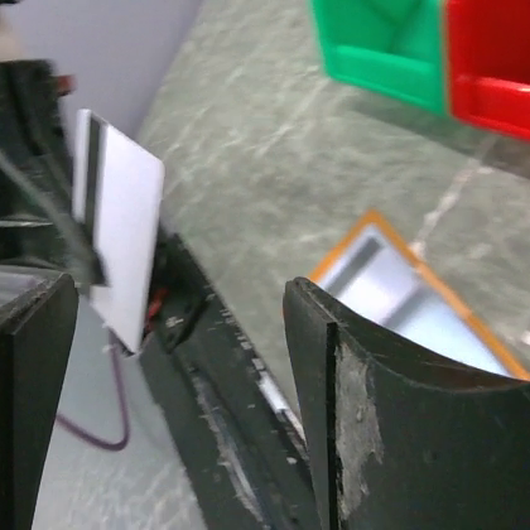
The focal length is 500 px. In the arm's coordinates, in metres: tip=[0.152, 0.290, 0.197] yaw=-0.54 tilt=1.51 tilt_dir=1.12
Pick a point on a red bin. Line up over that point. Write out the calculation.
Red bin: at (519, 9)
Going straight down, the gripper lands at: (501, 379)
Offset right in the image ≈ 0.085 m
Offset up in the image ≈ 0.156 m
Image right, in the arm's axes = (cos(yaw), sin(yaw)) = (cos(-0.54), sin(-0.54)) = (0.858, -0.514)
Image up, in the arm's axes = (-sin(yaw), cos(yaw)) = (0.514, 0.858)
Move = offset right · image right + offset up · image up = 0.085 · (0.858, -0.514) + 0.156 · (0.514, 0.858) = (0.153, 0.090) m
Goal = tip + move = (0.152, 0.290) + (0.153, 0.090) = (0.305, 0.380) m
Distance to move = √(0.153² + 0.090²) = 0.178 m
Lined up before the move (within 0.02 m)? 0.178 ≥ 0.02, so no
